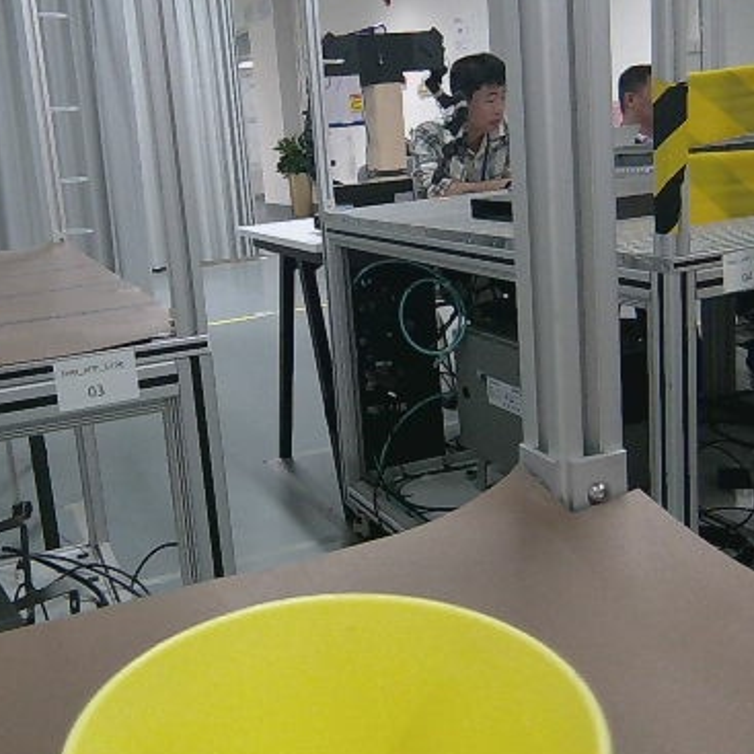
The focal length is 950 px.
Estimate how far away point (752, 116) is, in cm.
123.4
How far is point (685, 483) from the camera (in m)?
1.248
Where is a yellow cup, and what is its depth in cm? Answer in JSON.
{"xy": [317, 697], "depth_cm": 18.2}
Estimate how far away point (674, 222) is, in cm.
118.7
